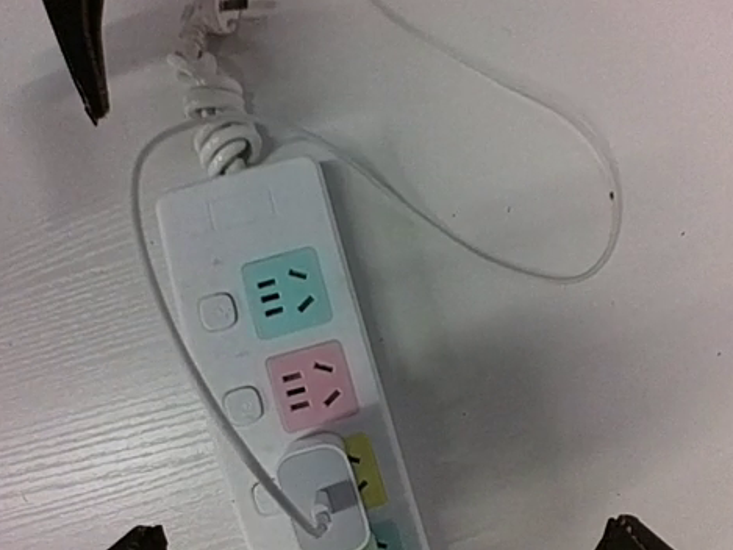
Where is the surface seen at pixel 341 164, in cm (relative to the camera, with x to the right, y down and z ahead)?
(-1.3, -5.7, 27.5)

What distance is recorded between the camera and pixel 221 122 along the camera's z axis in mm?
251

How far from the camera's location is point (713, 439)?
271 mm

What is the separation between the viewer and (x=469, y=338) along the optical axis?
0.875 feet

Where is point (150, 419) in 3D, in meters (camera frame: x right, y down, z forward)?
(-0.107, 0.071, 0.245)

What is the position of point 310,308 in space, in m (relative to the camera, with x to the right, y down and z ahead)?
(-0.024, 0.014, 0.231)

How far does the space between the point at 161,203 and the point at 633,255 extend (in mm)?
253

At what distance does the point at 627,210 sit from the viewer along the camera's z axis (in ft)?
0.941

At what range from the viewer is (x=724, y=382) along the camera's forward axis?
277 mm

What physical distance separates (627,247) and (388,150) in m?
0.147

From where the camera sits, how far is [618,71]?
303 mm

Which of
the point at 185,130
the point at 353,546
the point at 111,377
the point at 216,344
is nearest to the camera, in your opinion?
the point at 353,546

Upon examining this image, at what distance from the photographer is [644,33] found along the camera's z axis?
311 mm

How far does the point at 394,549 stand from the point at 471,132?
0.216 metres

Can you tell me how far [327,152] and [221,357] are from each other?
11.9 cm

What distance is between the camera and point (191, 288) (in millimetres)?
227

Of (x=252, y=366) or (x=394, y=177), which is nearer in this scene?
(x=252, y=366)

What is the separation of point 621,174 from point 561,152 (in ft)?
0.133

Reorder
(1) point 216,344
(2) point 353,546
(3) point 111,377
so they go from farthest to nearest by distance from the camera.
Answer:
(3) point 111,377
(1) point 216,344
(2) point 353,546

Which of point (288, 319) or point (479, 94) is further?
point (479, 94)

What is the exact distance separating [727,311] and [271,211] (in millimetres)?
278

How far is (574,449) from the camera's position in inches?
10.34
